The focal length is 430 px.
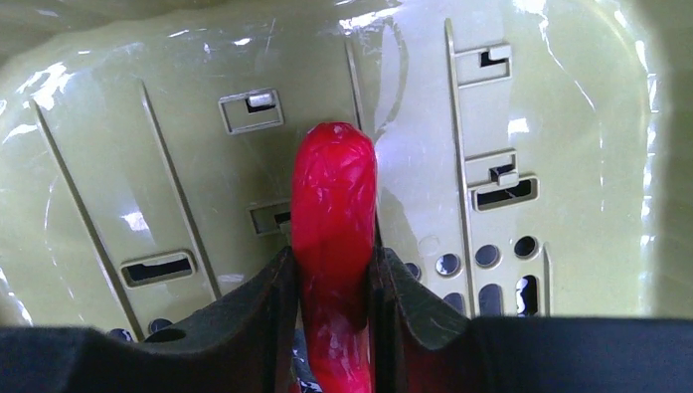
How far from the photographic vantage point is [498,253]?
0.167 meters

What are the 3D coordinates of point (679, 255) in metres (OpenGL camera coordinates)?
(0.127, -0.022, -0.159)

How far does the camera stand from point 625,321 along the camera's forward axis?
0.109ft

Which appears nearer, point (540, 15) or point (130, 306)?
point (540, 15)

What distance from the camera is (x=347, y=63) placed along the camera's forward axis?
0.135m

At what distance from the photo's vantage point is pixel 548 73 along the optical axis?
143 mm

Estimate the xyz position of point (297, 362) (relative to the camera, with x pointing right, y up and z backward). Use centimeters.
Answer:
(-1.9, -6.4, -16.6)

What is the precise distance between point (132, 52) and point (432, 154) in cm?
9.8

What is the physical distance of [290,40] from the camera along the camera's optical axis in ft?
0.429

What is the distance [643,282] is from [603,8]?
11.2 cm

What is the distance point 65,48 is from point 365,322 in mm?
119

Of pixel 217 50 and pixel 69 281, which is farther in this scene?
pixel 69 281

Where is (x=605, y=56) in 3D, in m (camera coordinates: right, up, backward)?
(0.087, 0.047, -0.143)

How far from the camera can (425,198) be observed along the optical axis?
155 mm

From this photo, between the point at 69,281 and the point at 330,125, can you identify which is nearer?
the point at 330,125

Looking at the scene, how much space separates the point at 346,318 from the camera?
0.132m

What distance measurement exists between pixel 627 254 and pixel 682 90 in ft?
0.218

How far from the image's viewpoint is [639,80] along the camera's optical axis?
0.482 ft

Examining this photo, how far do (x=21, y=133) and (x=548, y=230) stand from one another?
183 millimetres

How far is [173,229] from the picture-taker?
148mm

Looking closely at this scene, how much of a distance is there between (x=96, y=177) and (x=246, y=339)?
0.098 metres
